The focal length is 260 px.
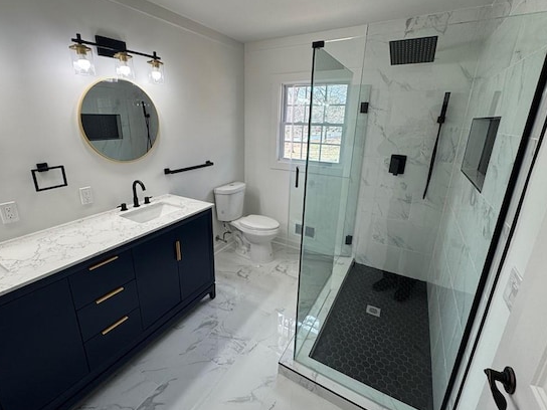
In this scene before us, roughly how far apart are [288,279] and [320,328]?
716 mm

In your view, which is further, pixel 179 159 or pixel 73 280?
pixel 179 159

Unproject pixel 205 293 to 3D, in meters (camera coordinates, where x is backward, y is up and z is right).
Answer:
(-2.22, -0.75, -0.58)

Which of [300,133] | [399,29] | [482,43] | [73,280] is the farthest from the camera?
[300,133]

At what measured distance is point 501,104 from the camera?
4.25 feet

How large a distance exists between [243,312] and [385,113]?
2123 mm

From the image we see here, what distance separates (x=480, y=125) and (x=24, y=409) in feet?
8.92

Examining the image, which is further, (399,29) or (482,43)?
(399,29)

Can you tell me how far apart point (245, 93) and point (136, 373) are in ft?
9.11

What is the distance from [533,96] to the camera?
2.98 ft

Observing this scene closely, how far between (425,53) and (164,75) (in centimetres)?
209

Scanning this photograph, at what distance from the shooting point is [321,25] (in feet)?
7.64

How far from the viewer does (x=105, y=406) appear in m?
1.45

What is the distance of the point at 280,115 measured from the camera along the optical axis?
2911mm

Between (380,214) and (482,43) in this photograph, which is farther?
(380,214)

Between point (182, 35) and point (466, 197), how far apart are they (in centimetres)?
245

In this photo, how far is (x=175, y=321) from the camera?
6.40 ft

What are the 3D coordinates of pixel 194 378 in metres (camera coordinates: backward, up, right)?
(-1.64, -1.07, -0.49)

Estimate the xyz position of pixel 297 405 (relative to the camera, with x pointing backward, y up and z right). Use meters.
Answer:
(-1.53, -1.12, 0.13)

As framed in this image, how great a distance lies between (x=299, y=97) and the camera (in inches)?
112

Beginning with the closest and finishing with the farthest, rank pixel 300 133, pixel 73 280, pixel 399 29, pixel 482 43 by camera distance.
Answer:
pixel 73 280 < pixel 482 43 < pixel 399 29 < pixel 300 133

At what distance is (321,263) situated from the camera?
230cm

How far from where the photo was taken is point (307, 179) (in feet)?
5.42
